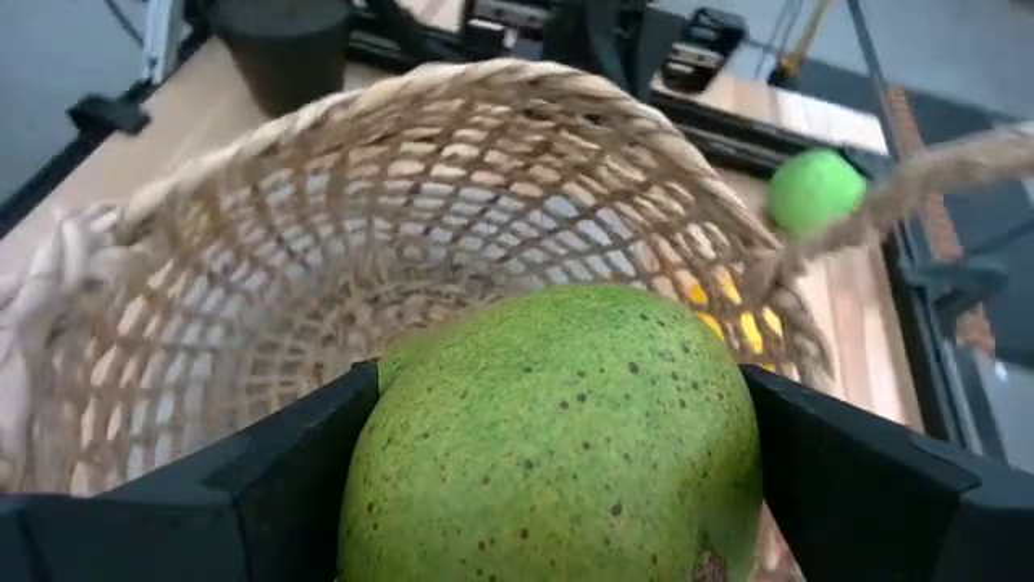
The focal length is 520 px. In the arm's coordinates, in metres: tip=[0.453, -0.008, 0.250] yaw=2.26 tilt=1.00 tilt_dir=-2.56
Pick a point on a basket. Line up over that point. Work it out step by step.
Basket: at (464, 185)
Spot straight below the gripper: (564, 382)
Error right in the image ≈ -0.021 m
Error up in the image ≈ 0.213 m
Image right, in the arm's axes = (cos(yaw), sin(yaw)) = (cos(2.26), sin(2.26)) = (-0.636, 0.772)
Image up, in the arm's axes = (-sin(yaw), cos(yaw)) = (-0.772, -0.636)
Move = error right × image right + error up × image up = -0.021 × (-0.636, 0.772) + 0.213 × (-0.772, -0.636) = (-0.151, -0.152) m
Target = tip + move = (0.453, -0.008) + (-0.151, -0.152) = (0.302, -0.160) m
Distance to move = √((-0.151)² + (-0.152)²) = 0.214 m
Lined up to begin with (within 0.02 m)? 0.214 ≥ 0.02, so no
